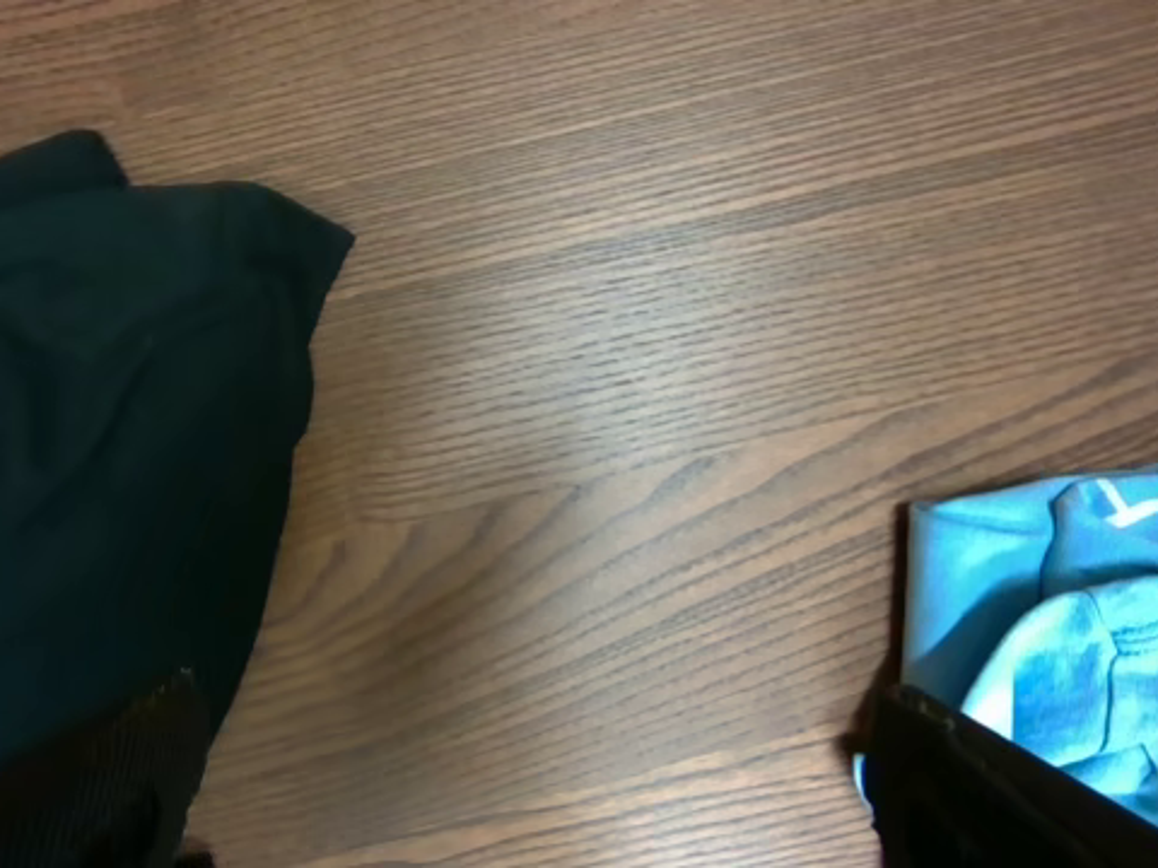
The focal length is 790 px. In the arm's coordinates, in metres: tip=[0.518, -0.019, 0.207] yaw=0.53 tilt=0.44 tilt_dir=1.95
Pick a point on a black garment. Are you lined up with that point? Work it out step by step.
Black garment: at (42, 377)
Spot straight below the gripper: (498, 508)
Error right in the picture: about -0.163 m
Error up in the picture: about 0.048 m
Picture right, in the arm's axes = (cos(yaw), sin(yaw)) = (cos(0.53), sin(0.53)) = (0.863, 0.506)
Picture up, in the arm's axes = (-sin(yaw), cos(yaw)) = (-0.506, 0.863)
Move = error right * picture right + error up * picture up = -0.163 * (0.863, 0.506) + 0.048 * (-0.506, 0.863) = (-0.165, -0.041) m
Target = tip + move = (0.518, -0.019) + (-0.165, -0.041) = (0.353, -0.060) m
Length of the move = sqrt((-0.165)^2 + (-0.041)^2) = 0.170 m
Lined up (within 0.02 m)? 0.170 >= 0.02, so no
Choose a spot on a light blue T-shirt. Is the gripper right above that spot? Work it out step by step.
Light blue T-shirt: at (1108, 606)
Spot straight below the gripper: (498, 508)
Error right in the picture: about 0.227 m
Error up in the picture: about -0.033 m
Picture right, in the arm's axes = (cos(yaw), sin(yaw)) = (cos(0.53), sin(0.53)) = (0.863, 0.506)
Picture up, in the arm's axes = (-sin(yaw), cos(yaw)) = (-0.506, 0.863)
Move = error right * picture right + error up * picture up = 0.227 * (0.863, 0.506) + (-0.033) * (-0.506, 0.863) = (0.213, 0.086) m
Target = tip + move = (0.518, -0.019) + (0.213, 0.086) = (0.731, 0.067) m
Length of the move = sqrt(0.213^2 + 0.086^2) = 0.230 m
Lined up (within 0.02 m)? 0.230 >= 0.02, so no
